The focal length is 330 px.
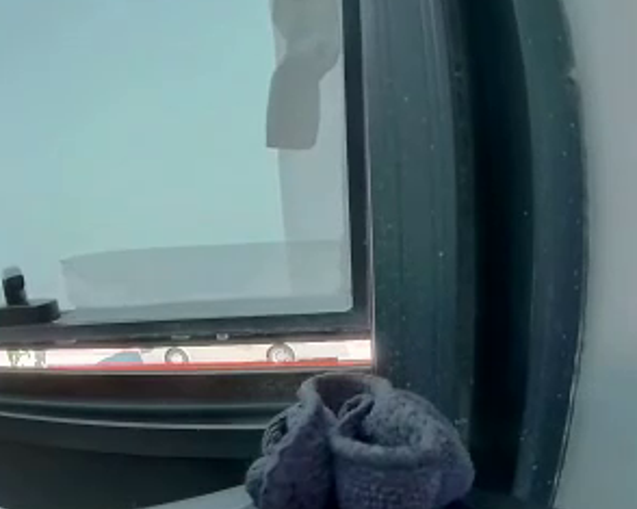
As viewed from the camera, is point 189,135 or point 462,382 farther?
point 189,135

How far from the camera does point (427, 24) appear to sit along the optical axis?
10.4cm

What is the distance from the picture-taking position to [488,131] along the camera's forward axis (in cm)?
9.9

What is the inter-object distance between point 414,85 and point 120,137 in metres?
0.32

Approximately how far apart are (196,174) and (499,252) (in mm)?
286

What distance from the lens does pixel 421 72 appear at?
0.346 ft

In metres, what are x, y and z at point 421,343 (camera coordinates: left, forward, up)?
(-0.035, 0.105, -0.030)

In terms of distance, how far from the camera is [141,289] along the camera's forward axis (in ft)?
1.09

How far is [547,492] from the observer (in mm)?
75

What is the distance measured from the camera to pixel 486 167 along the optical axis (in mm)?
100

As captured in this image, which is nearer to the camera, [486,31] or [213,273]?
[486,31]

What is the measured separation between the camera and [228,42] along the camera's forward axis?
0.954ft

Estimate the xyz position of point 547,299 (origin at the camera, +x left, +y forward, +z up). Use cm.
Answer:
(-6.6, 8.0, -1.1)

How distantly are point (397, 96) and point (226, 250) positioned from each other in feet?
0.81

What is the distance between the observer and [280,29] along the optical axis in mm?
247

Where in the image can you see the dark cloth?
[367, 475]

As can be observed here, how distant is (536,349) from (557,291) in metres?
0.02

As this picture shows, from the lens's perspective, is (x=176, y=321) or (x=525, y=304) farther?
(x=176, y=321)
